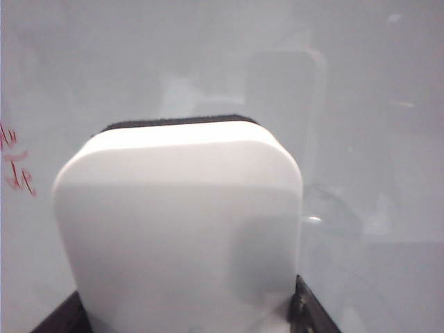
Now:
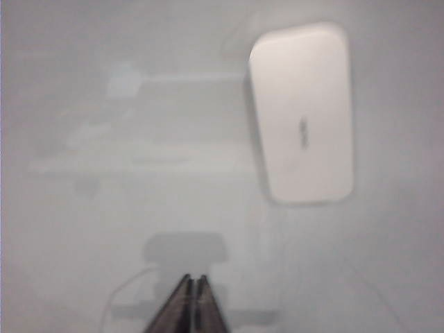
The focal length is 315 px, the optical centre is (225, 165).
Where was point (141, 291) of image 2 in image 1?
out of view
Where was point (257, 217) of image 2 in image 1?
out of view
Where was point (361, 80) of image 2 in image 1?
out of view
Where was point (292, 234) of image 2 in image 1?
out of view
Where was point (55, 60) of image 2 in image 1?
hidden
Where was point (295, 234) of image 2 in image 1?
out of view
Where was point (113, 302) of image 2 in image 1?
out of view
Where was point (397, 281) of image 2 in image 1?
out of view
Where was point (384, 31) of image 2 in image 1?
out of view
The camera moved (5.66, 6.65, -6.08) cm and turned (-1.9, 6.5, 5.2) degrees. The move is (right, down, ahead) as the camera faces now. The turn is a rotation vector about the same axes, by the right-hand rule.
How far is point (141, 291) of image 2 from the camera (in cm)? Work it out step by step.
In image 1: out of view, so can't triangulate
Depth ≈ 34.7 cm
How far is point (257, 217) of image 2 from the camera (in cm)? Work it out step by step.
In image 1: out of view, so can't triangulate
Depth ≈ 28.9 cm
